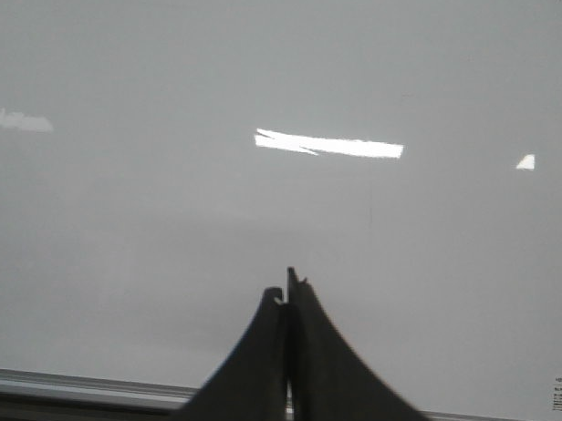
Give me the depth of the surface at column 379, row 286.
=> Roughly 35.0 centimetres.
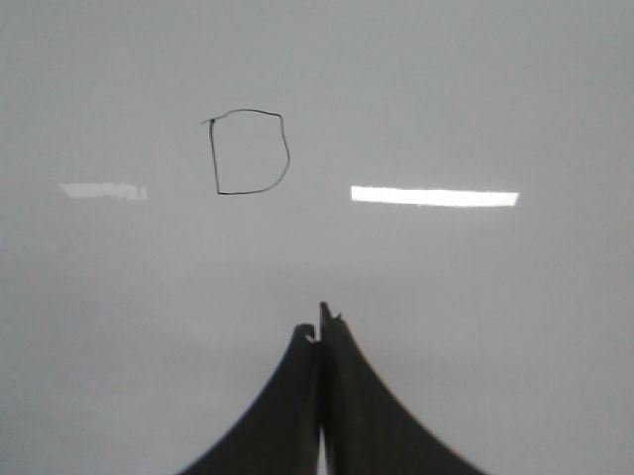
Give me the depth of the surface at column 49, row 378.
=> Roughly 41.1 centimetres.
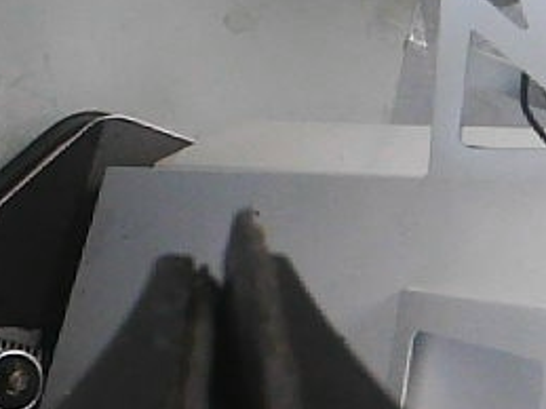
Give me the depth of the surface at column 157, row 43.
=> Roughly 115.4 centimetres.
